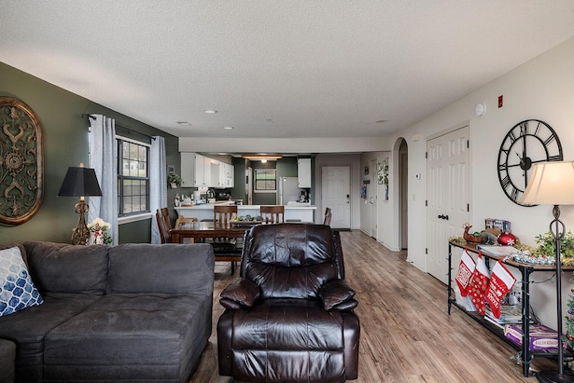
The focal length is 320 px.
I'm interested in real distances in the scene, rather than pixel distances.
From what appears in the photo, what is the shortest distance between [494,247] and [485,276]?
27cm

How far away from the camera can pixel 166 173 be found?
6.21m

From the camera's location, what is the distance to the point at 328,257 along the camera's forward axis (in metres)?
2.72

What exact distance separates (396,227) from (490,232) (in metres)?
3.51

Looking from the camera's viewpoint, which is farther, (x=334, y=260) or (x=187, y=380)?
(x=334, y=260)

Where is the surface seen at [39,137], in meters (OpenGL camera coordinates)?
(-2.50, 0.55, -3.21)

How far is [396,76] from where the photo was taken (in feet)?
10.3

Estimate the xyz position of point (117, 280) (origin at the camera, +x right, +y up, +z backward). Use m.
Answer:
(-1.39, -0.73, -2.59)

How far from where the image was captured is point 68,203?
3658 mm

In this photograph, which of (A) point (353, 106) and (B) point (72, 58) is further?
(A) point (353, 106)

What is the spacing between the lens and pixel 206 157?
24.9 feet

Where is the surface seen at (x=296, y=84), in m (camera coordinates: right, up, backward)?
(0.10, 1.15, -3.37)

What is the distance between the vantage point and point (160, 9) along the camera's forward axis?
1.99 meters

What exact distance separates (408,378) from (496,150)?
2386 mm

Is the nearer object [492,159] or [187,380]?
[187,380]

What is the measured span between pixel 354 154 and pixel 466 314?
268 inches

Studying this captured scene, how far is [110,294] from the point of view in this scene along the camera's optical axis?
8.42 feet

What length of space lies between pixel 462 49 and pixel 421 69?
441mm

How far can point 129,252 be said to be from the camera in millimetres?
2662

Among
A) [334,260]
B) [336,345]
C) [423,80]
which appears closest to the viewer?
[336,345]

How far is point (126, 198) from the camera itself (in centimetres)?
509

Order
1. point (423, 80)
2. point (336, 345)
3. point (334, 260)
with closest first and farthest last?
point (336, 345) < point (334, 260) < point (423, 80)

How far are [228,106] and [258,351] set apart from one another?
3.21m
